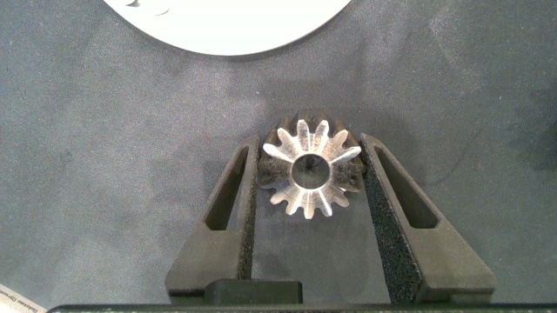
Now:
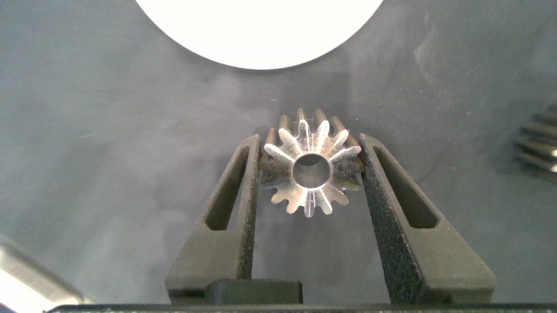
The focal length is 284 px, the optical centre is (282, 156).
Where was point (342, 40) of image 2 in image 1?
[339, 12]
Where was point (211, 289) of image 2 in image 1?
on the gripper
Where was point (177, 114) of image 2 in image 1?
[146, 114]
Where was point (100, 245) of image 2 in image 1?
[74, 265]
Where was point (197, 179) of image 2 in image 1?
[176, 189]
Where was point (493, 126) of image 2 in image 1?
[530, 112]
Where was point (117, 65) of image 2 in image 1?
[67, 58]
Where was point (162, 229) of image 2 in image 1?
[141, 246]
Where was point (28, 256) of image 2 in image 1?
out of view
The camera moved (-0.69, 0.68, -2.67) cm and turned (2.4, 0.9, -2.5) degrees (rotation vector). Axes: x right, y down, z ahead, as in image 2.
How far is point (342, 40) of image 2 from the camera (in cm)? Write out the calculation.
Same point in image 1: (339, 12)
Lens distortion: small
Without the rotation = (339, 12) rotated by (-2.4, -0.9, 2.5) degrees = (339, 30)
Parallax in y = 30 − 40 = -10 px
Pixels from centre = 30 − 156 = -126 px
Depth = (focal length × move down − pixels from centre × move ahead) ÷ parallax = (284 × 0.68 − (-126) × (-2.67)) ÷ (-10) = (193.12 − 336.42) ÷ (-10) = -143.3 ÷ (-10) = 14.3 cm
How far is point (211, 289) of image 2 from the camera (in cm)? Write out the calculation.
Same point in image 1: it moves with the camera, so can't triangulate
Estimated depth ≈ 6.0 cm
